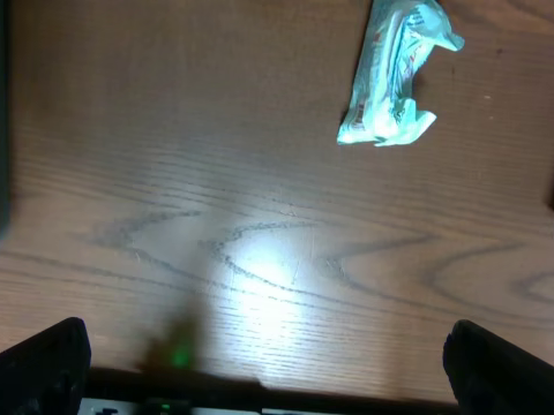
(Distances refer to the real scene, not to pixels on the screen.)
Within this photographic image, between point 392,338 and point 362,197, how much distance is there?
0.527ft

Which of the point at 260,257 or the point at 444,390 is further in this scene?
the point at 444,390

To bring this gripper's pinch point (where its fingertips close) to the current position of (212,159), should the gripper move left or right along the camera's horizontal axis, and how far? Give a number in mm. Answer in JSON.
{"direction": "left", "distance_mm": 52}

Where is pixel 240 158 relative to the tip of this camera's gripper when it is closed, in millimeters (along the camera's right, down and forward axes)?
(-28, -76, 228)

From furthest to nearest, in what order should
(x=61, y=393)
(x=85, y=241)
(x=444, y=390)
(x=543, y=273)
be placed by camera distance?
(x=444, y=390) → (x=543, y=273) → (x=85, y=241) → (x=61, y=393)

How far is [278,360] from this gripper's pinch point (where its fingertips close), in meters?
0.328

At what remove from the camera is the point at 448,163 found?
0.331 metres

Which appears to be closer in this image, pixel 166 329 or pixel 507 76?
pixel 507 76

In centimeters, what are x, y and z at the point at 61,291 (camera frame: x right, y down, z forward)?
(-21.2, 8.2, 36.0)

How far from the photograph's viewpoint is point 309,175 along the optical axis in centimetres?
33.0

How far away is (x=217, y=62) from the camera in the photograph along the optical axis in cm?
29.6

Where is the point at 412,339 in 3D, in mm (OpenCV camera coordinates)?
(141, 138, 394)

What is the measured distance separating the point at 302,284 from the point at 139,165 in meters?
0.188

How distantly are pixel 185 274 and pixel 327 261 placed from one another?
137 millimetres

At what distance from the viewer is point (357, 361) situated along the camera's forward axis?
40.1cm

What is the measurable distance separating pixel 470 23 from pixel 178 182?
10.58 inches

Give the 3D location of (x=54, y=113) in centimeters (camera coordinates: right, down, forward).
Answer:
(-18.5, -7.8, 30.4)

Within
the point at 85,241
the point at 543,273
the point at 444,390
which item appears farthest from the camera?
the point at 444,390

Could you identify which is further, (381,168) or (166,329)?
(166,329)

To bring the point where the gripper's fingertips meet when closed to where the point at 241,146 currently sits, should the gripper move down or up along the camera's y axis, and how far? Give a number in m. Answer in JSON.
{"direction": "up", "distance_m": 0.086}

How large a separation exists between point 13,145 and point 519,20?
1.396 ft

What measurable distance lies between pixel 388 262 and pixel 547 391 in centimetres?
30.5

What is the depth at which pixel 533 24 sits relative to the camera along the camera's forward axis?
0.296 m

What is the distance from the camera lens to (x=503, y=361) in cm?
7.5

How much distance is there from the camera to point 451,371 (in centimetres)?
9.4

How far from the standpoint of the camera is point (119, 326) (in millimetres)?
376

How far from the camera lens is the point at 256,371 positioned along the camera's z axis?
401 mm
